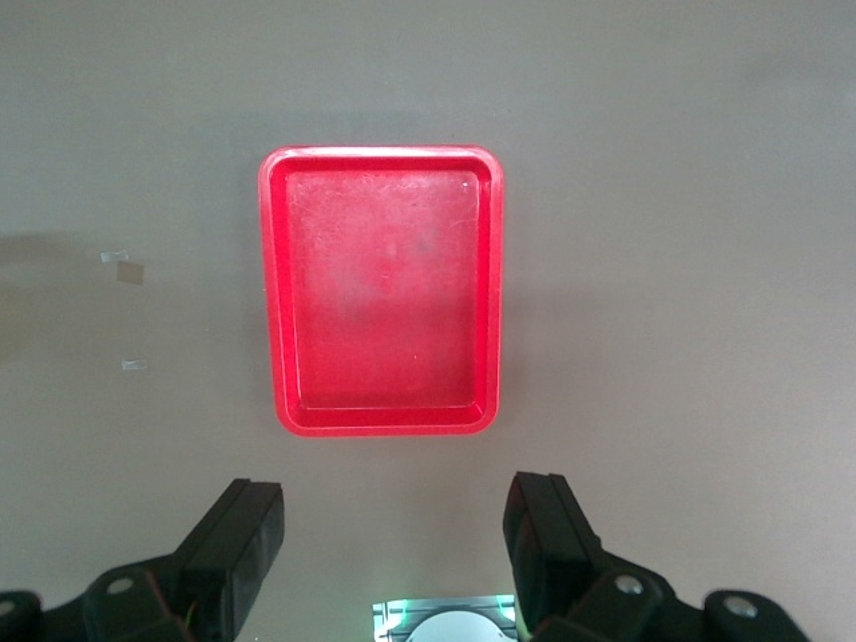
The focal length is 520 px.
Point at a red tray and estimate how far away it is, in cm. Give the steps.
Position in the image: (381, 237)
Endpoints: (380, 148), (383, 434)
Span in pixels = √((383 − 380)² + (434 − 148)²) = 286 px
Real span ≈ 32.8 cm
Depth = focal length × real span / span in pixels = 520 × 32.8 / 286 = 59.6 cm
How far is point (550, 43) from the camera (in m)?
0.553
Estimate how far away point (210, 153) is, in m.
0.570
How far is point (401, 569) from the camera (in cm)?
70.0
